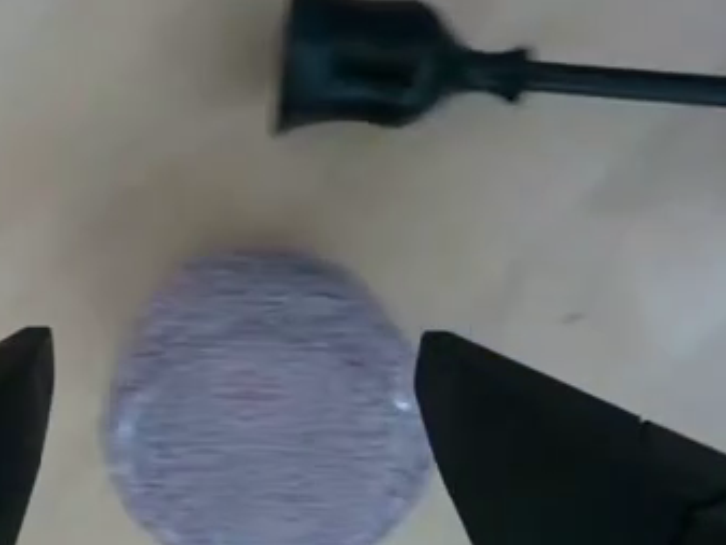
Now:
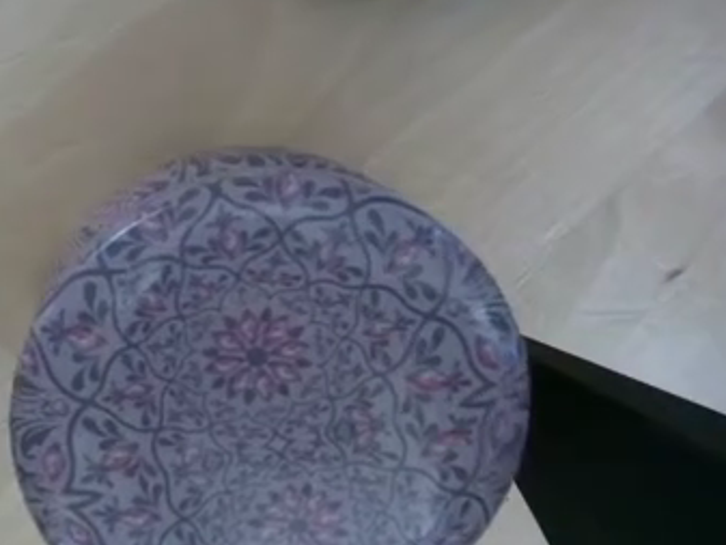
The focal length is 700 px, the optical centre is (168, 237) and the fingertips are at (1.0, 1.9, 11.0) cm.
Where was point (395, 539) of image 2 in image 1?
[360, 503]
